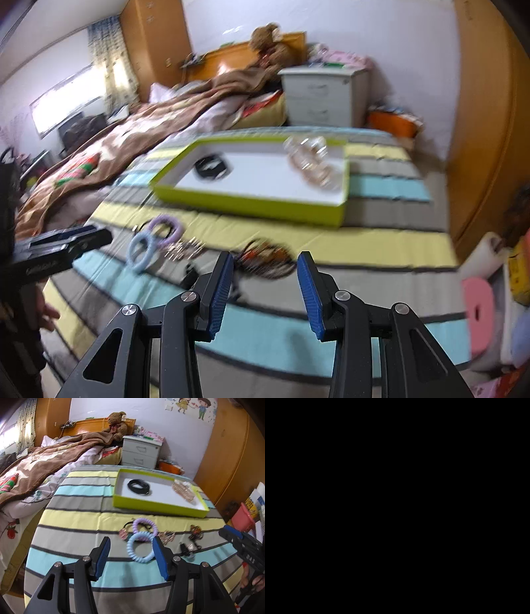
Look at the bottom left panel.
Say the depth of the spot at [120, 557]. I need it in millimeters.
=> 158 mm
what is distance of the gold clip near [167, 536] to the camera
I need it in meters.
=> 0.200 m
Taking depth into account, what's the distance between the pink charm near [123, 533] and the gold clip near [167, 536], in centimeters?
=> 9.2 cm
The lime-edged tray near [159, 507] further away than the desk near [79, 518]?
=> yes
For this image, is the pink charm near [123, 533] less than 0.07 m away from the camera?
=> no
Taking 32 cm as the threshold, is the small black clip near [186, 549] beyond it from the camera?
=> no
